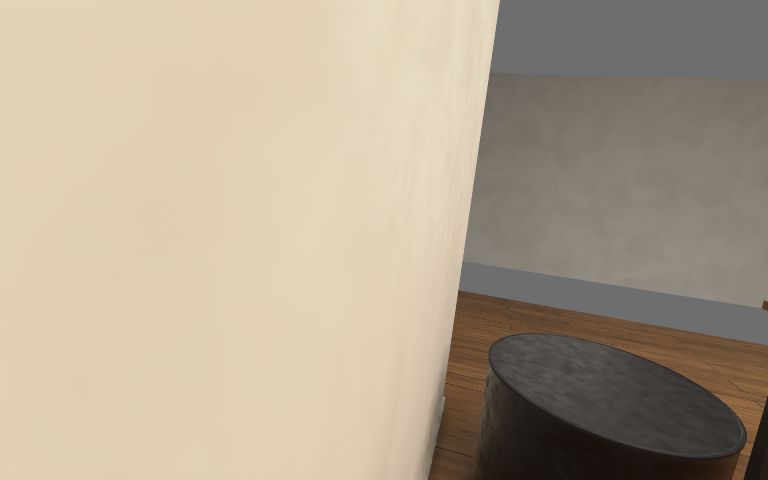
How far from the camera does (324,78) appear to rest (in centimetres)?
16.4

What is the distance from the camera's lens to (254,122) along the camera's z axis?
0.122 meters

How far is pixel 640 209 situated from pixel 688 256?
0.818m

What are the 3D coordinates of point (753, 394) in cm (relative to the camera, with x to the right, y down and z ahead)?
(225.6, 94.3, 226.8)

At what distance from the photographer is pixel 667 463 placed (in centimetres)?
85.1

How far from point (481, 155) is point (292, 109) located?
5.399m

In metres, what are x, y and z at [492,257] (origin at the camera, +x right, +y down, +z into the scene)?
(1.564, 0.252, 5.357)

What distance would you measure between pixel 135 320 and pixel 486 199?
5443 mm

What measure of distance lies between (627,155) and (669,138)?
0.483 m

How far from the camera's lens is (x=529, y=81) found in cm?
494.8

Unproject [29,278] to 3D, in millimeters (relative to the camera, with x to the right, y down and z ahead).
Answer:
(-64, 7, 67)

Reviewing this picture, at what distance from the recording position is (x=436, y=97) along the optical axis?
43.6cm

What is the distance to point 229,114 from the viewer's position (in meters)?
0.110

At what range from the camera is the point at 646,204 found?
15.586 feet

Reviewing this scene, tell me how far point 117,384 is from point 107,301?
21mm

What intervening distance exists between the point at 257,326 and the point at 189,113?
80 mm

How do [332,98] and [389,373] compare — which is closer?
[332,98]

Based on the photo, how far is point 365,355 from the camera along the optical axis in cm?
29.8

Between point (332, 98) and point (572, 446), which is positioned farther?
point (572, 446)

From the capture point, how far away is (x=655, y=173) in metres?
4.683

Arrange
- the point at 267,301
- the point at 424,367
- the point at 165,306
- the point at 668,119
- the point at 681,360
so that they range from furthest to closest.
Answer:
1. the point at 668,119
2. the point at 681,360
3. the point at 424,367
4. the point at 267,301
5. the point at 165,306

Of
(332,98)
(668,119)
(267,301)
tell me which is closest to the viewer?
(267,301)
